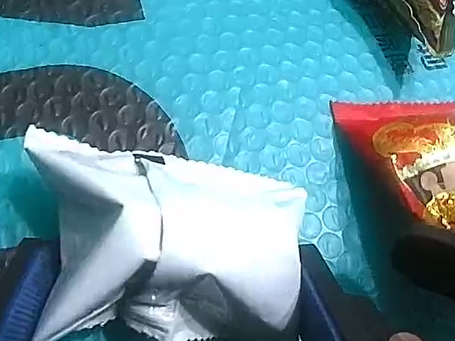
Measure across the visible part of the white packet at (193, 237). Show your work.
Physical size ≈ 5.4 cm
Endpoints: (60, 240), (299, 235)
Apparent size = √((299 − 60)² + (240 − 235)²) = 239 px
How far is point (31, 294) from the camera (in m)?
0.091
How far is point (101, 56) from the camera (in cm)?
15.6
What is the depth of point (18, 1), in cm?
16.4
